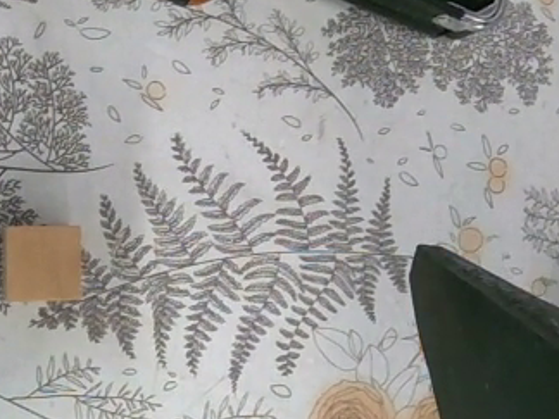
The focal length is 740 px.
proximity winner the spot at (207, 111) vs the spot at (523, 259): spot at (207, 111)
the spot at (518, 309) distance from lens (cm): 11.4
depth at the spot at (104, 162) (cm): 27.6
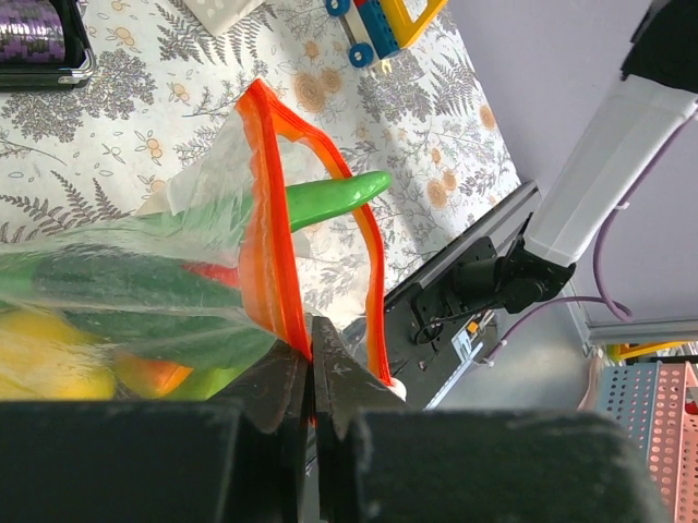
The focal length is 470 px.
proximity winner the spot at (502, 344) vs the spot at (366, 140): spot at (366, 140)
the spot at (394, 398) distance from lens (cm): 8.3
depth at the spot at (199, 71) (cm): 41.6
